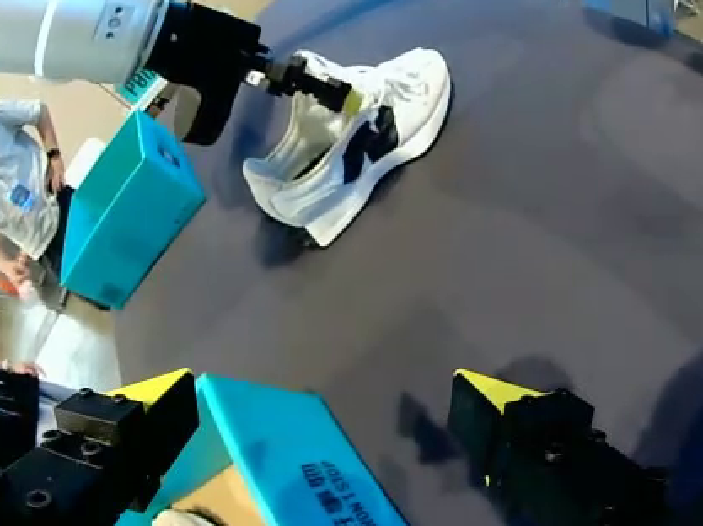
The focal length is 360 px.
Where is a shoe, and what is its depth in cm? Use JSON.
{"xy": [316, 181], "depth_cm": 35.5}
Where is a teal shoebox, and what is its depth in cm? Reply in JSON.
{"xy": [139, 194], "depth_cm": 52.8}
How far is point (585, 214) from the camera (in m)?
0.261
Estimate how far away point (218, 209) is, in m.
0.571
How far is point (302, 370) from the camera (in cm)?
35.5
